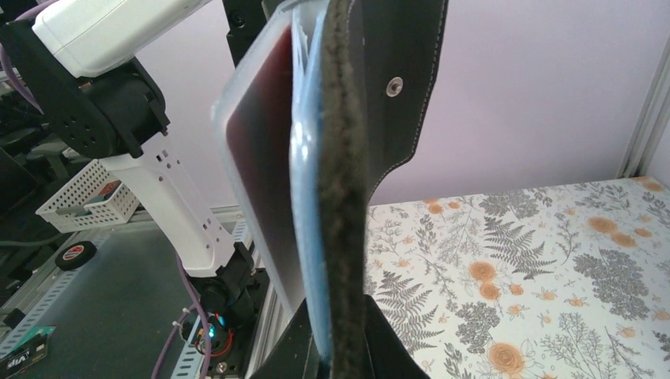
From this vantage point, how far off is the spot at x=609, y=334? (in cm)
44.5 cm
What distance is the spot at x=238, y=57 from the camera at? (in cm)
17.3 cm
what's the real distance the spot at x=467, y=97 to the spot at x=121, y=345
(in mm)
754 mm
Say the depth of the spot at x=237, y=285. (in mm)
487 mm
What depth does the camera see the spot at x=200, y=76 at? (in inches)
25.5 in
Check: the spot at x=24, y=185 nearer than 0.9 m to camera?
no
